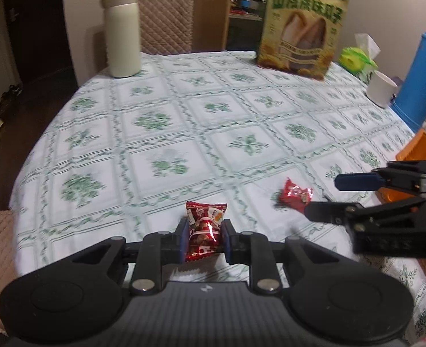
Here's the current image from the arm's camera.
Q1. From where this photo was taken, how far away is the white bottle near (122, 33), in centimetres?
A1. roughly 29.2 centimetres

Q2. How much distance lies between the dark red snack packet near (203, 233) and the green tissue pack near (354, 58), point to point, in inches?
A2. roughly 31.6 inches

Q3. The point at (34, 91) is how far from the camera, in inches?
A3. roughly 64.1 inches

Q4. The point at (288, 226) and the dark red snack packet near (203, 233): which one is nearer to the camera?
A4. the dark red snack packet near (203, 233)

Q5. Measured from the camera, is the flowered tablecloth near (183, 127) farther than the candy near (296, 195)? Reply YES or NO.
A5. YES

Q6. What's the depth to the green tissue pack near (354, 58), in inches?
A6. roughly 21.8 inches

